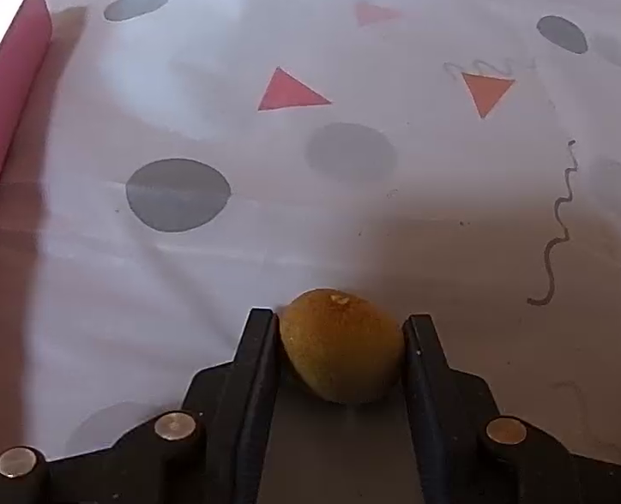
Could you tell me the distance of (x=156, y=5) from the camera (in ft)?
0.697

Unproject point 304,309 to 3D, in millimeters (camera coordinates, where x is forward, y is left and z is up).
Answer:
(114, 1, -12)

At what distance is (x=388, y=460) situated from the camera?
0.362 feet

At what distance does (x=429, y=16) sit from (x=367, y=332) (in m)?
0.190

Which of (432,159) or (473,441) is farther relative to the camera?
(432,159)

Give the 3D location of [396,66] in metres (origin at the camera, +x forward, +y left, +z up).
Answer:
(0.210, -0.036, 0.078)

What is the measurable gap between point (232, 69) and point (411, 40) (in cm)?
8.6

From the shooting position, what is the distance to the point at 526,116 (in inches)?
7.77

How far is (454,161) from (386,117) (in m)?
0.031

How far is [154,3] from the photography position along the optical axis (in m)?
0.213

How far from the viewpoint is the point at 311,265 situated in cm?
14.2

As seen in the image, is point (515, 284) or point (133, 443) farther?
point (515, 284)

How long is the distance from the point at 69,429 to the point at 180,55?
14.6 centimetres

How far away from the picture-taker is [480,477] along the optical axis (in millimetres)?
75

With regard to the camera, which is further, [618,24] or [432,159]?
[618,24]

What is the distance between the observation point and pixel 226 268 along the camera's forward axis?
0.454 feet

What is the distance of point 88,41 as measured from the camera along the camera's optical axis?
0.199 m
